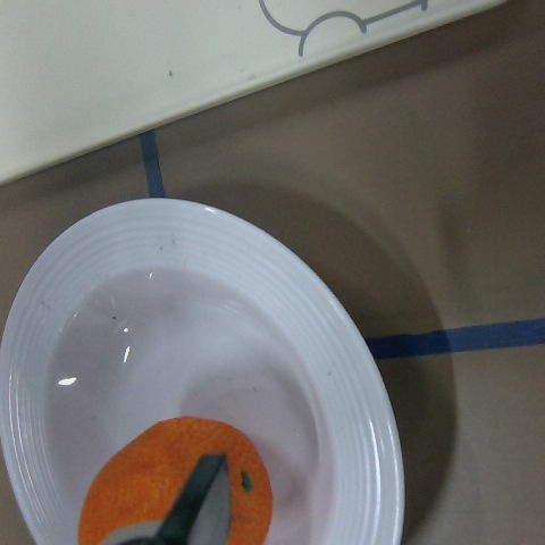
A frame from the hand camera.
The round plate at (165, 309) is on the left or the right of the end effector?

Left.

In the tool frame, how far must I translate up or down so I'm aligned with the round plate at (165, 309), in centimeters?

Up: 2.9 centimeters.

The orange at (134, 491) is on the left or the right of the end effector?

Left.

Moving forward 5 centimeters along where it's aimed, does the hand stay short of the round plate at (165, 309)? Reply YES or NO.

YES.

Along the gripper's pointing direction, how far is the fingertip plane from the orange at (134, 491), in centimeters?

Approx. 4.0 centimeters.

